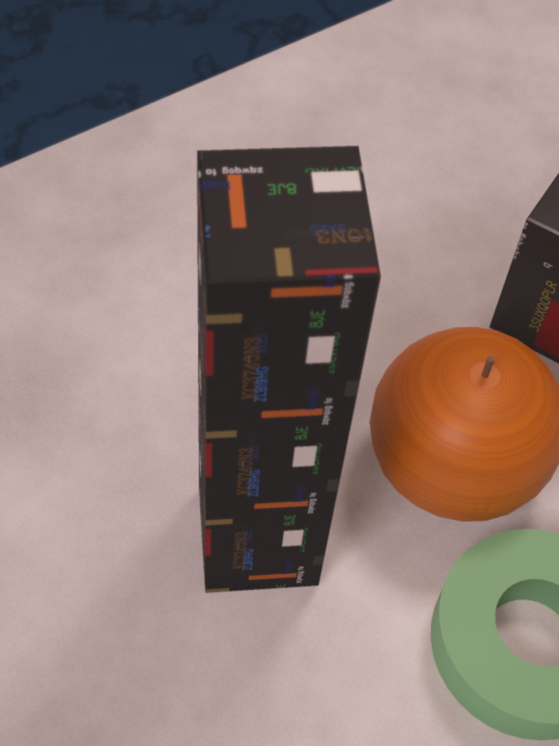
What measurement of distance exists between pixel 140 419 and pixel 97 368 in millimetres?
30

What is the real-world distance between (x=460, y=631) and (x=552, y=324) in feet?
0.452

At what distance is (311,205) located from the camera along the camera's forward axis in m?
0.297

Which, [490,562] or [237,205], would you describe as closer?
[237,205]

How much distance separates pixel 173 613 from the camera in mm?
434

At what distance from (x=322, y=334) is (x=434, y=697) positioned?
0.176 meters

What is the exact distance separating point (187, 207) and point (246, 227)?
251mm

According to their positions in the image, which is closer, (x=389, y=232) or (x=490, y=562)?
(x=490, y=562)

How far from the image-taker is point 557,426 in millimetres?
424

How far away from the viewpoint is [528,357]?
429 millimetres

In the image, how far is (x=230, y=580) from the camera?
1.413ft

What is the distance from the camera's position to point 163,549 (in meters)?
0.447

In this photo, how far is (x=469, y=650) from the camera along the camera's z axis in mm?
412

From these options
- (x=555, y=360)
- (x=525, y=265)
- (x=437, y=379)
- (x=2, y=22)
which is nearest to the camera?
(x=437, y=379)

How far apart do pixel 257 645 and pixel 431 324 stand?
160 mm

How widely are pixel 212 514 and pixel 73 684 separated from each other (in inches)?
3.41

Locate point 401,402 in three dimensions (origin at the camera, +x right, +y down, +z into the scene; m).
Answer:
(0.043, 0.010, 0.423)

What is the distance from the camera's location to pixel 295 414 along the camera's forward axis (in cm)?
33.7

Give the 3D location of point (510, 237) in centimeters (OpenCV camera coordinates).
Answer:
(10.3, -6.1, 53.9)

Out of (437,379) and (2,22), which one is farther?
(2,22)

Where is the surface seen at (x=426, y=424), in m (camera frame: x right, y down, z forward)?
(0.051, 0.018, 0.415)

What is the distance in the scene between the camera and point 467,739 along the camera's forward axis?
41.5 centimetres

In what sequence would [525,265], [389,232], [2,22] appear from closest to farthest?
1. [525,265]
2. [389,232]
3. [2,22]
